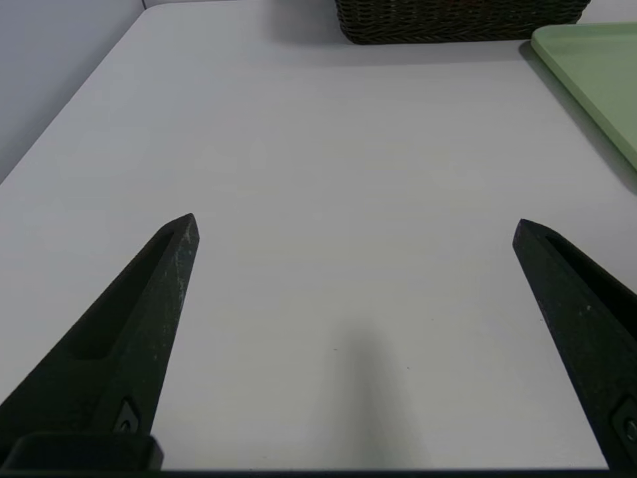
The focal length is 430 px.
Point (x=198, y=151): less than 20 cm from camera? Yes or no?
no
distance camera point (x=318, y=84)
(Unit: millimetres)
Estimated at 381 mm.
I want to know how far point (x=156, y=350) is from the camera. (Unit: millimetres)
About 91 mm.
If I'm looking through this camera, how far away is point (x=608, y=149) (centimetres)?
The camera is 29.5 cm from point (x=608, y=149).
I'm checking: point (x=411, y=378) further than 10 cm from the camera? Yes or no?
yes
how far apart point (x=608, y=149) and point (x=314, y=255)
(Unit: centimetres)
Approximately 22.4 cm.
